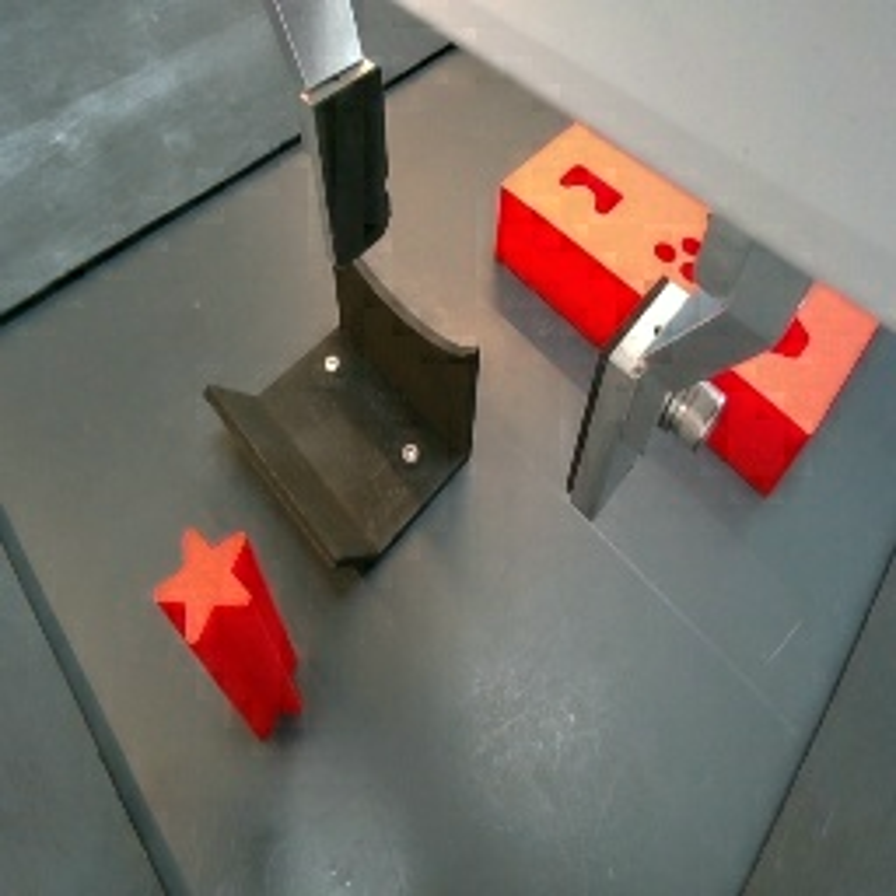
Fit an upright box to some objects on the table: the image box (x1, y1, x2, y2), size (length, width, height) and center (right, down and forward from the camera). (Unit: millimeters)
- red star-shaped block: [154, 528, 301, 738], [34, 32, 101], [-88, 67, 235] mm
- black plastic holder: [206, 262, 480, 567], [118, 106, 62], [-63, -16, 318] mm

